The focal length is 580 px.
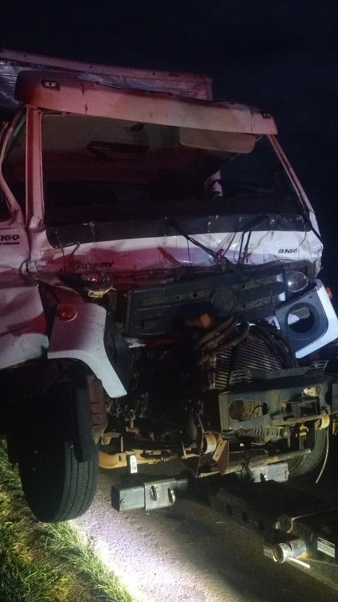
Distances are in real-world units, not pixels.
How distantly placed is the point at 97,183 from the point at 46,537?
3.27 metres

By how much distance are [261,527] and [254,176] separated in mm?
3414

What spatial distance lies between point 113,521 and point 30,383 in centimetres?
183

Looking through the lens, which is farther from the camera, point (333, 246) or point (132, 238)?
point (333, 246)

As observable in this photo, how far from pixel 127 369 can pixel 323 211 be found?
12136 millimetres

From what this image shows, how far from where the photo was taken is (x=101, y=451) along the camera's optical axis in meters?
3.84

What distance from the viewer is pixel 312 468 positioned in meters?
4.45

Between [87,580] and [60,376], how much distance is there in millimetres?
1440

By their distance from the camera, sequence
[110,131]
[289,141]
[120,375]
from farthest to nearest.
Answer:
[289,141]
[110,131]
[120,375]

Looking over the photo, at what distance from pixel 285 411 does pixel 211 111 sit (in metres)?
2.05

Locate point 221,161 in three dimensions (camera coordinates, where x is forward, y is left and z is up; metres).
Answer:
(5.46, -0.50, 1.33)

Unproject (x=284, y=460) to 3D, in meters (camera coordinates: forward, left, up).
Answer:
(4.13, -0.81, -1.11)

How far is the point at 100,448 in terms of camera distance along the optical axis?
4328 millimetres

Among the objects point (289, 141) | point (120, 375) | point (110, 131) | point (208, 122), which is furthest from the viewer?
point (289, 141)

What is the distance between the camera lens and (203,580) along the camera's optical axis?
12.7 feet

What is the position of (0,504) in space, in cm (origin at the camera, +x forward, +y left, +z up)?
(419, 120, -145)

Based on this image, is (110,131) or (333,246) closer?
(110,131)

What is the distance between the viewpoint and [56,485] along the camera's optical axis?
331 cm

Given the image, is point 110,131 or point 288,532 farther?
point 110,131

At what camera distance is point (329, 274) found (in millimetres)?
12427

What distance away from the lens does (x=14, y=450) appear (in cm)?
363

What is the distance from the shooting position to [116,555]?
4101 mm

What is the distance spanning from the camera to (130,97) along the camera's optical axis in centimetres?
370
